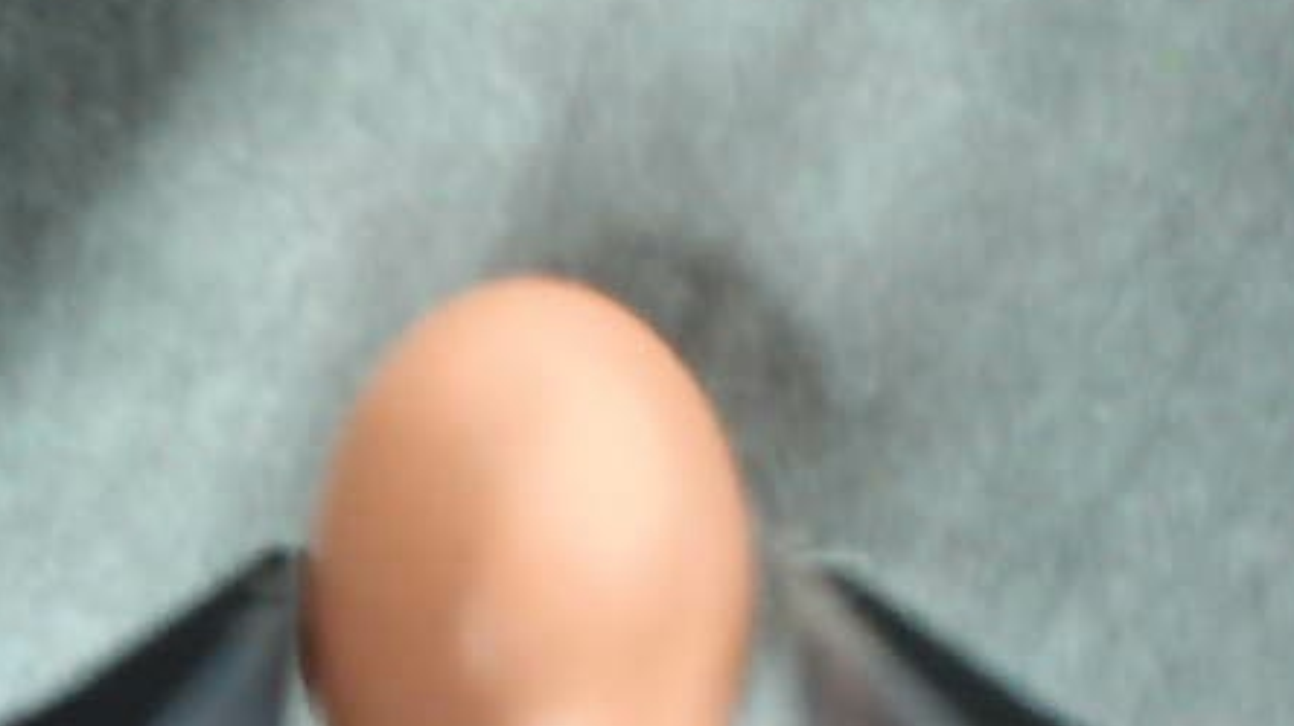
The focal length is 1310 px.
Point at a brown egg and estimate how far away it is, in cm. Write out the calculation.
Location: (531, 578)
Endpoints: (313, 552), (743, 647)
Span in the image = √((743 - 313)² + (647 - 552)²) = 440 px
Real span ≈ 4.1 cm
Distance from the camera = focal length · real span / span in the image = 1310 · 4.1 / 440 = 12.2 cm
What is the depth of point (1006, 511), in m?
0.15
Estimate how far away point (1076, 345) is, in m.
0.15
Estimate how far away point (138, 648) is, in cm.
10.3
